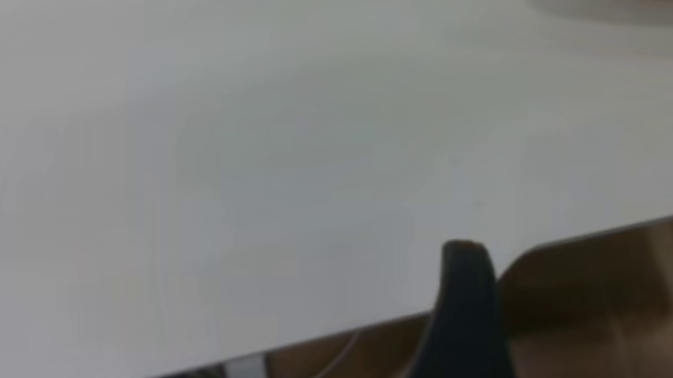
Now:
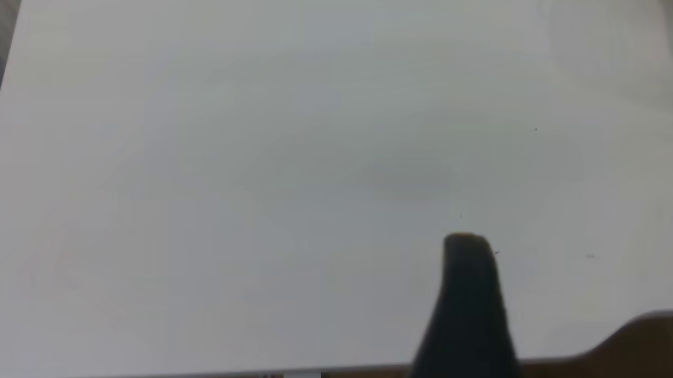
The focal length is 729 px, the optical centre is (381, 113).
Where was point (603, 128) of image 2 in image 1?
[471, 81]
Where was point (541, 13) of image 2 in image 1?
out of view
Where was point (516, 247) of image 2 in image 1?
[406, 211]
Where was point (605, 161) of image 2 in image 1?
[477, 113]
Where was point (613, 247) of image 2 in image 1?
[495, 194]
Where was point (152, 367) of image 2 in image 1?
out of view
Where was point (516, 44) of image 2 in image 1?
[378, 10]
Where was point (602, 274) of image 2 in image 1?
[487, 222]
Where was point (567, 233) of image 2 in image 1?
[451, 188]
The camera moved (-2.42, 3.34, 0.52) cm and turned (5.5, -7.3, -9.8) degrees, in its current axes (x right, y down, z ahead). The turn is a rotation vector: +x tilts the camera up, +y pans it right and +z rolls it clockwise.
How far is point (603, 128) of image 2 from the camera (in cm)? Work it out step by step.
Match in image 1: (471, 81)
Lens distortion: small
Without the rotation = (471, 81) rotated by (-5.5, 7.3, 9.8) degrees = (565, 175)
Disparity in y = 175 - 128 = 47 px
Pixels from centre = 175 - 113 = 62 px
Depth = (focal length · move down - pixels from centre · move ahead) / disparity = (729 · 3.34 - 62 · 0.52) / 47 = (2434.86 - 32.24) / 47 = 2402.62 / 47 = 51.1 cm
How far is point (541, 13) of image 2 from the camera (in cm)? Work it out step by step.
Match in image 1: out of view, so can't triangulate
Depth by eye ≈ 56.5 cm
